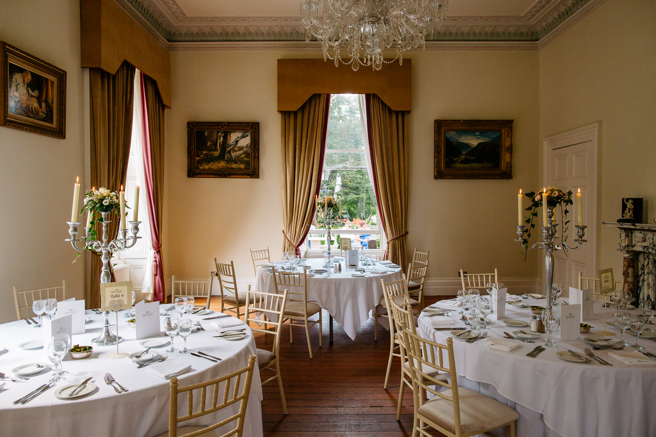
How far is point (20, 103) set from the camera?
353cm

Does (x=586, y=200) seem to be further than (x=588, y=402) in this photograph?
Yes

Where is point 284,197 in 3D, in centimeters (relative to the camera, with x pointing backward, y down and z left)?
(-666, -38, 78)

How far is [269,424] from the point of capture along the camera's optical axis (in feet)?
9.47

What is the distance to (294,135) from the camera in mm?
6695

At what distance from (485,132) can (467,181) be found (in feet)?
2.99

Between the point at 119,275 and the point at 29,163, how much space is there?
273 centimetres

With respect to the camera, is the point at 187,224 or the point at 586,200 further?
the point at 187,224

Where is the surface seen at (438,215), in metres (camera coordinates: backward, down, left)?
(-6.81, -0.06, -2.02)

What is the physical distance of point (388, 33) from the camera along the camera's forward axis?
3.52m

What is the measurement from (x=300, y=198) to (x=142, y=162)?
2.62 meters

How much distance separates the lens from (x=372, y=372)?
12.4ft

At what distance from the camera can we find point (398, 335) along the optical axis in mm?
2799

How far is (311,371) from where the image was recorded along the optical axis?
379 cm

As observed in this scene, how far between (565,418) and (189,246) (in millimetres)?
6161

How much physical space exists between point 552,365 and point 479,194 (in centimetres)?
509

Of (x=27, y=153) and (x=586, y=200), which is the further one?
(x=586, y=200)

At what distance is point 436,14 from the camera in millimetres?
3332

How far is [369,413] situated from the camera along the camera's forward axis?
3055mm

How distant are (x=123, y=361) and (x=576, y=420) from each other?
2474 mm

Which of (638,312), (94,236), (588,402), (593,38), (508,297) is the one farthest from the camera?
(593,38)

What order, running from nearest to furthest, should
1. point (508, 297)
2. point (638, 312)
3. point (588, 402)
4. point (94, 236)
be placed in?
point (588, 402)
point (94, 236)
point (638, 312)
point (508, 297)

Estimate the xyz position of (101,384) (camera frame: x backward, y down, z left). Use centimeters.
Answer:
(-179, 80, 108)
